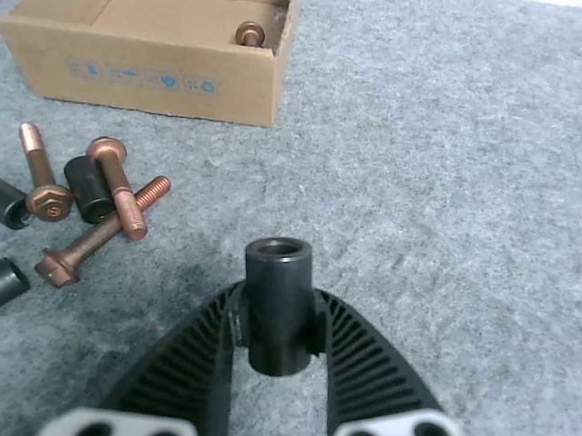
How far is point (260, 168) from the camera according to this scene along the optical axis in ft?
0.777

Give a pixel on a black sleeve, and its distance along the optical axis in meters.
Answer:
[276, 273], 0.115 meters

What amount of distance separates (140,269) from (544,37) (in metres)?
0.354

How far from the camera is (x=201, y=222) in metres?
0.213

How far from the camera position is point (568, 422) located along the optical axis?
0.162 metres

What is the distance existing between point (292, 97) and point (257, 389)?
186mm

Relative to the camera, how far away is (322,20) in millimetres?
334

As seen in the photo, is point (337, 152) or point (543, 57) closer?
point (337, 152)

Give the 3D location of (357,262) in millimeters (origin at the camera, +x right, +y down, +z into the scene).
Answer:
(33, 22, 203)

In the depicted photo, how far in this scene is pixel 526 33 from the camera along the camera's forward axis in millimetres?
335

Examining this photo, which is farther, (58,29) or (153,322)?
(58,29)

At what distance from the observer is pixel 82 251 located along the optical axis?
0.630ft

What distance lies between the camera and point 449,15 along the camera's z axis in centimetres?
34.7

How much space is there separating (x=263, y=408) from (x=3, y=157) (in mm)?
198

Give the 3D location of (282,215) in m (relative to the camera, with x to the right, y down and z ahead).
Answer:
(-0.004, -0.001, 0.218)

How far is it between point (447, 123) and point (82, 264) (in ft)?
0.743

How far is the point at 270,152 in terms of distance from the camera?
24.5 cm

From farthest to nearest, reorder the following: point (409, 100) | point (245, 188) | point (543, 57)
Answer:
point (543, 57) → point (409, 100) → point (245, 188)
